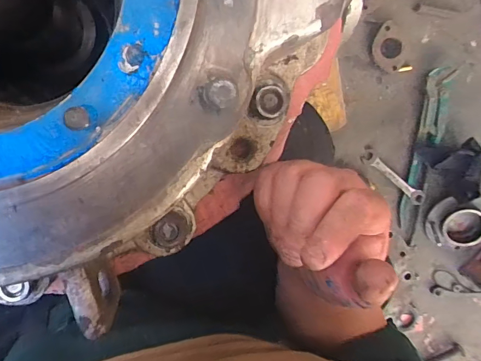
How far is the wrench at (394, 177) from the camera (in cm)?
93.7
